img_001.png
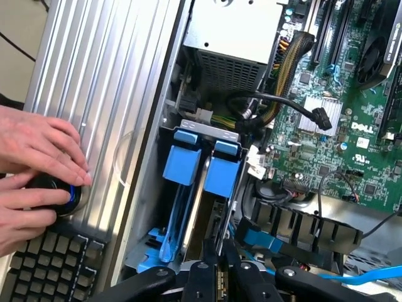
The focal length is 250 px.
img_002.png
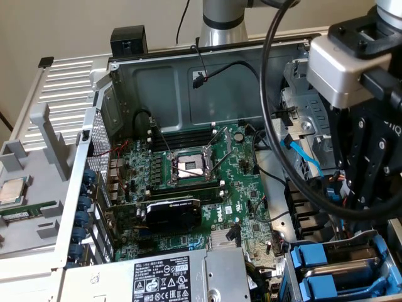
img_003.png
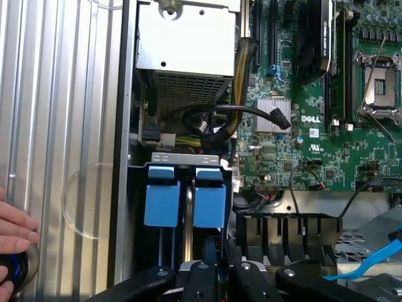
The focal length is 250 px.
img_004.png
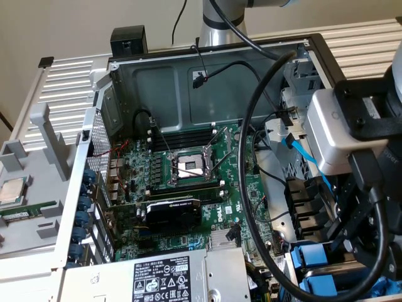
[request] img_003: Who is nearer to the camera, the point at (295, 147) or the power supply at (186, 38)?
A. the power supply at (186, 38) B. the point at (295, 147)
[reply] A
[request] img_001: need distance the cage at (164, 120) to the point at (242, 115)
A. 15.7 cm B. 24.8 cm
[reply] A
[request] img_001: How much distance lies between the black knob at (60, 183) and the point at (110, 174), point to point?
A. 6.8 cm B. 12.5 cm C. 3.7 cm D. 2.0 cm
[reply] A
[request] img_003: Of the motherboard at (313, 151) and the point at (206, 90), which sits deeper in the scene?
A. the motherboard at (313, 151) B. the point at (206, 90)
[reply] A
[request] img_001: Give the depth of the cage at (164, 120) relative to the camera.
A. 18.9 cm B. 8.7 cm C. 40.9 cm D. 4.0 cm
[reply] A
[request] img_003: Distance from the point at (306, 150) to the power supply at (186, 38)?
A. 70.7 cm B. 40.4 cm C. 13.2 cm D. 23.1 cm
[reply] D
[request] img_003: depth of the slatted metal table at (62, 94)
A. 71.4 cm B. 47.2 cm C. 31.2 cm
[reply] C
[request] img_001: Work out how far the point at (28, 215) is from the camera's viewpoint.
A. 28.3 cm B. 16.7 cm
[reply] A
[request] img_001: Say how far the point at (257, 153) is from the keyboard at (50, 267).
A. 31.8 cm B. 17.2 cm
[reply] A
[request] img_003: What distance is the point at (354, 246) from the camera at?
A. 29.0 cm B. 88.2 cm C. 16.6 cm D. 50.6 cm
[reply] A
